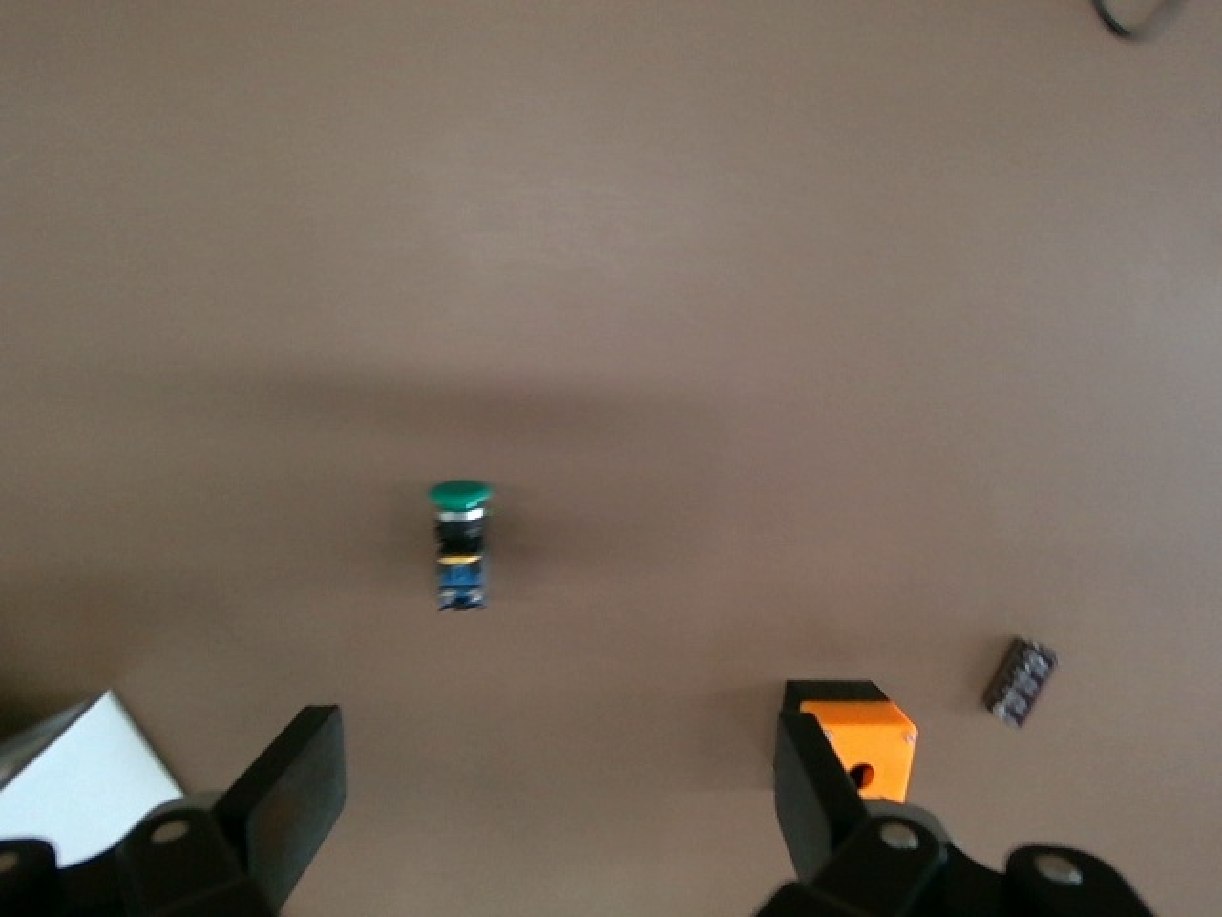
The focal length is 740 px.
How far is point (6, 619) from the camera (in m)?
0.470
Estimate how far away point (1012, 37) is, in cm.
46.8
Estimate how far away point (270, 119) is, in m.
0.426
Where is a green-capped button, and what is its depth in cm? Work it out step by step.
Position in the image: (451, 495)
Edge pixels: (430, 495), (491, 495)
Size in pixels = 491 - 430 = 61 px
Physical size ≈ 3.8 cm
Distance = focal length * physical size / size in pixels = 740 * 3.8 / 61 = 46.1 cm
